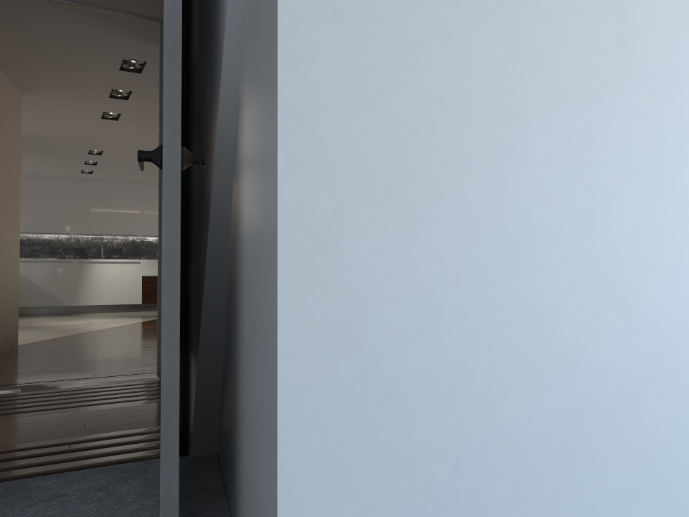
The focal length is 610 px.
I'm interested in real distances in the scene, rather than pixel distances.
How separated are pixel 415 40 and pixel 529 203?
1.13 ft

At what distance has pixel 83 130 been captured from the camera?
315 inches

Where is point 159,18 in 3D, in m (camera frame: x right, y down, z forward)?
(-1.30, -1.70, 4.46)

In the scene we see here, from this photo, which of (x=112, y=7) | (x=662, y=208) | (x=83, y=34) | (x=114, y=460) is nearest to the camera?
(x=662, y=208)

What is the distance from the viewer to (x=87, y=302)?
38.6 feet

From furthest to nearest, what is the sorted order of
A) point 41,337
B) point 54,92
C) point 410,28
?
point 41,337 > point 54,92 > point 410,28

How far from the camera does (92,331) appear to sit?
7897 mm

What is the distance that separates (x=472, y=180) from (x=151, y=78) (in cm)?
541

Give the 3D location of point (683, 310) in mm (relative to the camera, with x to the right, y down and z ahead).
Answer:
(683, 105, 1158)

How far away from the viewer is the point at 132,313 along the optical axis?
1156 cm

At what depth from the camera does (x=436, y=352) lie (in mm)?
1004

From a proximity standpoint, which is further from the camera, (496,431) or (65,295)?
(65,295)

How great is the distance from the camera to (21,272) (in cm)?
1136

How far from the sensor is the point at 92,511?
1844 mm

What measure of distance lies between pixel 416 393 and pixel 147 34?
452cm

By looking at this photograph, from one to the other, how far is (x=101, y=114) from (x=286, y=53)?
688cm

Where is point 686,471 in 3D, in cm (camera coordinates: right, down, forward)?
(68, 43, 115)

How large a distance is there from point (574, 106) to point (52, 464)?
2.17m

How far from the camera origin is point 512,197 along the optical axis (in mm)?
1054

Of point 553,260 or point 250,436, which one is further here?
point 250,436

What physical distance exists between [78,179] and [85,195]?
13.5 inches

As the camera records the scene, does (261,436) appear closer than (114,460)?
Yes

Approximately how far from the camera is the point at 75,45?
505 cm
